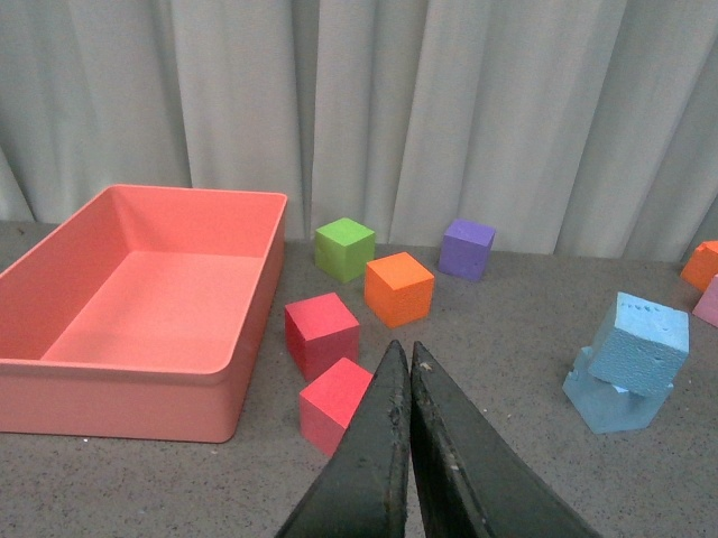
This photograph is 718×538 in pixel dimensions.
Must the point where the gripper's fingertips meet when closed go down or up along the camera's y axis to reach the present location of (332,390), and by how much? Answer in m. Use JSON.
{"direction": "down", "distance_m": 0.080}

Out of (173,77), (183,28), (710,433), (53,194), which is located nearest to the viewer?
(710,433)

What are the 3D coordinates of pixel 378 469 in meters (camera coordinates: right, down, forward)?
(0.003, 0.027, 0.063)

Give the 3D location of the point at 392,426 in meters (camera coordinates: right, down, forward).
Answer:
(0.005, 0.024, 0.072)

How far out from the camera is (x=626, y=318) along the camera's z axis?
1.260 feet

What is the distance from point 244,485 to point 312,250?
1.251ft

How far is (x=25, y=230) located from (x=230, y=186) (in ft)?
1.094

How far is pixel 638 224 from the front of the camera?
70.3cm

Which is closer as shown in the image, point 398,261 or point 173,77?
point 398,261

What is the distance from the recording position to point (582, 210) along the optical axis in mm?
694

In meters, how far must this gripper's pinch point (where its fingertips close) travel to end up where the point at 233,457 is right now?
0.339

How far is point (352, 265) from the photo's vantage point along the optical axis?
0.608 meters

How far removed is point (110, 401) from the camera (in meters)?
0.359

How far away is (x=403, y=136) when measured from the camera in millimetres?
641

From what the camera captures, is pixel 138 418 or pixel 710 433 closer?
pixel 138 418

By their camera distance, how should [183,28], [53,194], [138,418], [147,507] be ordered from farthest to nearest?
[53,194] > [183,28] > [138,418] > [147,507]

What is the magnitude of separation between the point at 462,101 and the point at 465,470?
1.959ft

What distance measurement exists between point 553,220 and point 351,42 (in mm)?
396

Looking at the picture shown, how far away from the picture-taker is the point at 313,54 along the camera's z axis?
1.928 ft

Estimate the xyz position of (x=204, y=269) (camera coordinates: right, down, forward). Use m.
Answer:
(-0.215, -0.008, 0.625)

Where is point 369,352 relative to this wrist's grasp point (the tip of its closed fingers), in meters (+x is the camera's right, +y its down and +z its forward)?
(0.002, 0.068, 0.405)

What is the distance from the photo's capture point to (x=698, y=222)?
0.685 m

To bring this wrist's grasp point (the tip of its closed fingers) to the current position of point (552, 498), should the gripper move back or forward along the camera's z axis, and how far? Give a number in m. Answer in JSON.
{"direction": "back", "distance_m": 0.042}

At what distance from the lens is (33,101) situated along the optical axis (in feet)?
2.050

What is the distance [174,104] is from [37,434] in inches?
17.90

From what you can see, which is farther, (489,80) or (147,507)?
(489,80)
